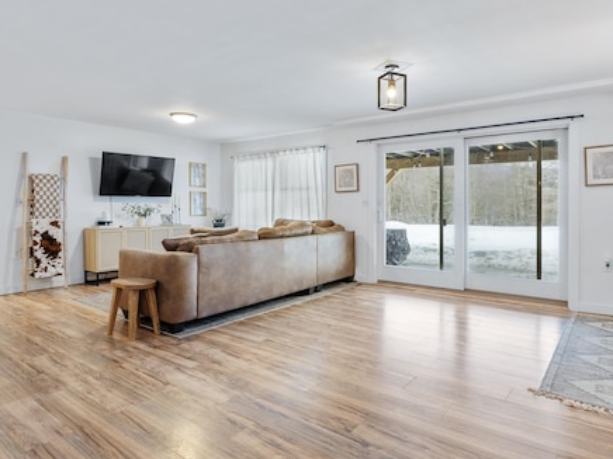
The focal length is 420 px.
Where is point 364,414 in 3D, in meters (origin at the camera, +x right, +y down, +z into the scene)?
(0.31, 0.97, 2.16)

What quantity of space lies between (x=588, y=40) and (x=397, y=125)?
2.84 m

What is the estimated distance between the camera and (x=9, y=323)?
411 cm

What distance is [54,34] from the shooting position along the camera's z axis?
322 cm

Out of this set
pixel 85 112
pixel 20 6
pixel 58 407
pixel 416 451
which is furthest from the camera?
pixel 85 112

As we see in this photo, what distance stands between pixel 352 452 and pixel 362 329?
194 centimetres

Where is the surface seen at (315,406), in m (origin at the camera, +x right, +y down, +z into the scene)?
(0.05, 0.97, 2.27)

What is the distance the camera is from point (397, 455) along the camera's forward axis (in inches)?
70.3

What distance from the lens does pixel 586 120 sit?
430cm

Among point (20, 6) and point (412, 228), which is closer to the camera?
point (20, 6)

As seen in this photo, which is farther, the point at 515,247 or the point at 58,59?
the point at 515,247

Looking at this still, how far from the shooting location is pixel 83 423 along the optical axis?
84.2 inches

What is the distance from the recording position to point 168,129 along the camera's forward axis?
6.92m

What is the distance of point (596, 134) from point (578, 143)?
0.18m

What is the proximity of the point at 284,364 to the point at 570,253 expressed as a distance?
11.2 feet

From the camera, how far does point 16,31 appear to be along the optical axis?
3.18 metres

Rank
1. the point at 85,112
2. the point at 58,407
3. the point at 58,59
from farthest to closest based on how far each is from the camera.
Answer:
the point at 85,112 → the point at 58,59 → the point at 58,407

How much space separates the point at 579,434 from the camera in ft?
6.24

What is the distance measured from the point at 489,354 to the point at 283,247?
8.27 ft

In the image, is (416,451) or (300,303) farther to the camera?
(300,303)

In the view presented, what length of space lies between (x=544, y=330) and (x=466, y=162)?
2471 mm

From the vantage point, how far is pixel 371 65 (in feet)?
12.3

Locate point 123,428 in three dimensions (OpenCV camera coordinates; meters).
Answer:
(-0.89, 0.97, 2.08)
